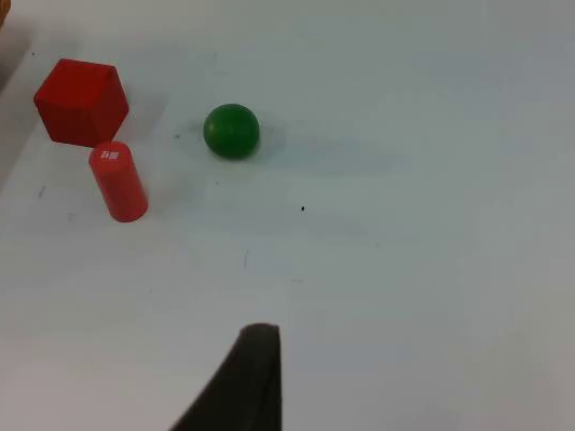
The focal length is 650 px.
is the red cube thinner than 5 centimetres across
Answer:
No
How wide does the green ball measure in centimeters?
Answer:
4.3 centimetres
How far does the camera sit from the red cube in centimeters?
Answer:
50.5 centimetres
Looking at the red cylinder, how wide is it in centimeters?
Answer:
2.7 centimetres
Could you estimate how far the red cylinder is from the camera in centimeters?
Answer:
45.1 centimetres
